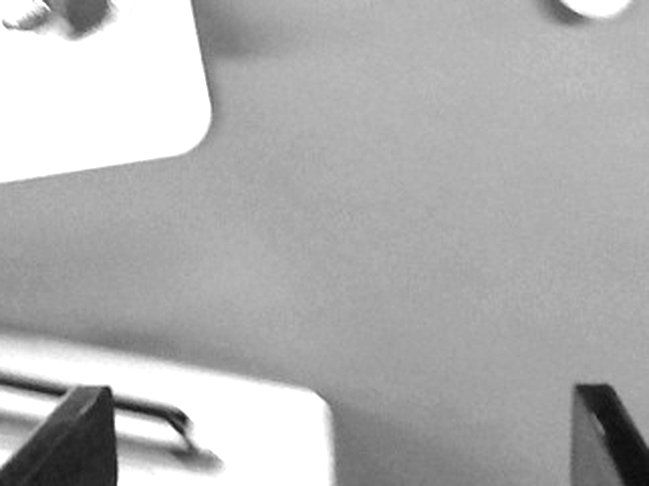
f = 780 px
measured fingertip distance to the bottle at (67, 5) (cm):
33.9
